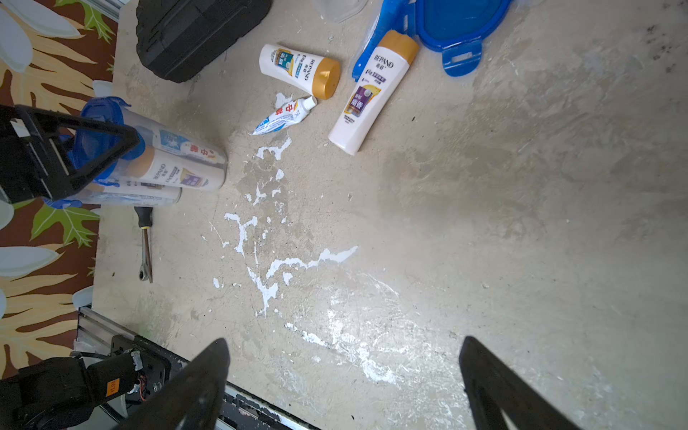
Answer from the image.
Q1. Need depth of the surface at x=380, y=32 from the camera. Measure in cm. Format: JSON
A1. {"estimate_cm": 26.2}

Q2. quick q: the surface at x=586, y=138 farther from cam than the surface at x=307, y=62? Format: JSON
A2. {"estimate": false}

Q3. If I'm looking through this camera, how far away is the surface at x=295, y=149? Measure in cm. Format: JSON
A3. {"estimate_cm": 32.0}

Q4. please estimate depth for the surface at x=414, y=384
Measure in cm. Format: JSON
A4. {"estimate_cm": 23.5}

